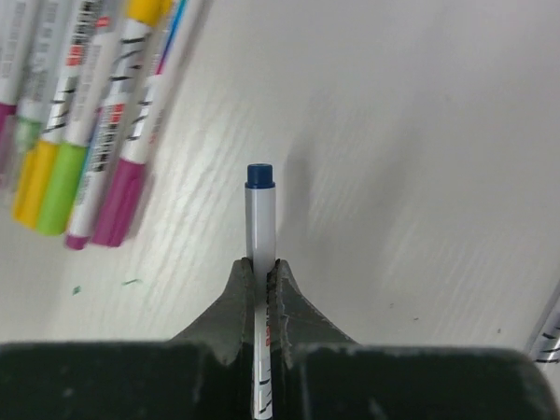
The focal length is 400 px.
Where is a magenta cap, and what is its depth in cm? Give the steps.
Location: (118, 211)
Edge pixels: (105, 246), (134, 163)
Size in pixels = √((134 - 105)² + (246 - 163)²) = 88 px
Real size ≈ 3.8 cm
Distance = focal length · real size / size in pixels = 400 · 3.8 / 88 = 17.3 cm
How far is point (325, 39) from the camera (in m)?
0.151
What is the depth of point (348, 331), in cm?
17.4
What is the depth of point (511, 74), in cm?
14.3
